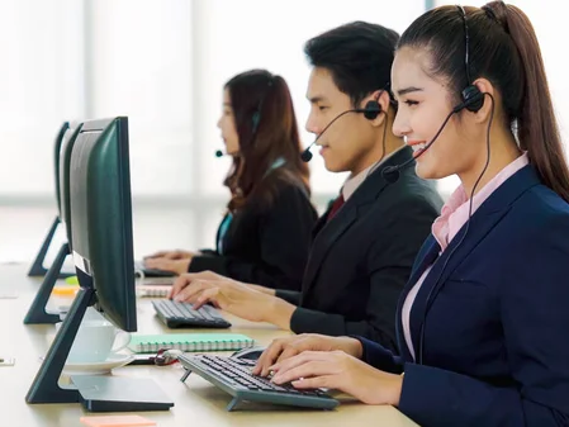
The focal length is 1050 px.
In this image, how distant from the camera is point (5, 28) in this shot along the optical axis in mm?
5084

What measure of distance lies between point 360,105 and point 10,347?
960 millimetres

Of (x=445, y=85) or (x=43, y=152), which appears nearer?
(x=445, y=85)

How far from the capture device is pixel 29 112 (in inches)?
201

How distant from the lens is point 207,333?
7.40ft

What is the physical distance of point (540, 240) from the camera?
1527mm

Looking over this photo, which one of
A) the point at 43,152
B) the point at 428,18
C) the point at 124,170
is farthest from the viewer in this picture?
the point at 43,152

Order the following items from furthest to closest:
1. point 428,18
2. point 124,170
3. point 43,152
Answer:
1. point 43,152
2. point 428,18
3. point 124,170

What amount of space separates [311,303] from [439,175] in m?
0.82

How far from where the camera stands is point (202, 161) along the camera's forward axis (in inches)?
205

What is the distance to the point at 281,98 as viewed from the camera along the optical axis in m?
3.64

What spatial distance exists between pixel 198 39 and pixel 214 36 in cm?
8

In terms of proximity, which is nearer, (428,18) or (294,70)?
(428,18)

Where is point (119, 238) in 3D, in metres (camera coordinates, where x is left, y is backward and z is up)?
(0.24, -1.51, -0.04)

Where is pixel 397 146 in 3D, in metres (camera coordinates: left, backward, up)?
(-0.27, -2.48, 0.16)

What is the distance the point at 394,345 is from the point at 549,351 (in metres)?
0.71

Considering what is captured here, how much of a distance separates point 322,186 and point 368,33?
2.92m

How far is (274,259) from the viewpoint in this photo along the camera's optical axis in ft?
11.1

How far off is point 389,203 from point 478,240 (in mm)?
654

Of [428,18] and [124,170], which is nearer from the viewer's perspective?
[124,170]

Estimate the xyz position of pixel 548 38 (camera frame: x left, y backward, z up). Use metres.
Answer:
(-1.37, -5.44, 0.91)

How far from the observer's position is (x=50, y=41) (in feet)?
16.7

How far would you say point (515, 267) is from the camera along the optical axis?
5.06 ft
